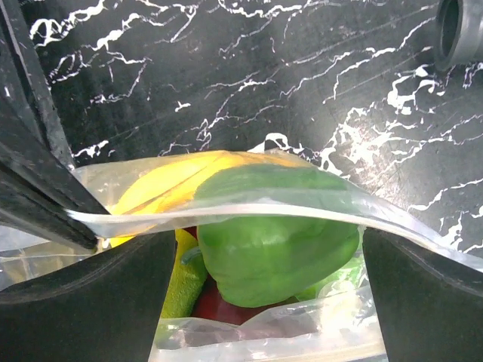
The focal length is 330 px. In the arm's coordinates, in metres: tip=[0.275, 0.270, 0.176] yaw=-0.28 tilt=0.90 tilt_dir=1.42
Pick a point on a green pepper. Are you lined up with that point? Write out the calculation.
Green pepper: pixel (271, 254)
Spot straight below the gripper: (268, 226)
Error right in the picture: about 0.001 m
Error up in the picture: about -0.013 m
Picture right, in the arm's axes = (cos(yaw), sin(yaw)) = (cos(-0.28), sin(-0.28)) = (0.961, -0.276)
Picture up, in the arm's axes = (-sin(yaw), cos(yaw)) = (0.276, 0.961)
Move = error right * picture right + error up * picture up = 0.001 * (0.961, -0.276) + (-0.013) * (0.276, 0.961) = (-0.003, -0.013) m
New position = tip + move = (0.275, 0.270) + (-0.003, -0.013) = (0.272, 0.257) m
Distance to move = sqrt((-0.003)^2 + (-0.013)^2) = 0.013 m
Lined up (within 0.02 m)? 0.013 < 0.02, so yes
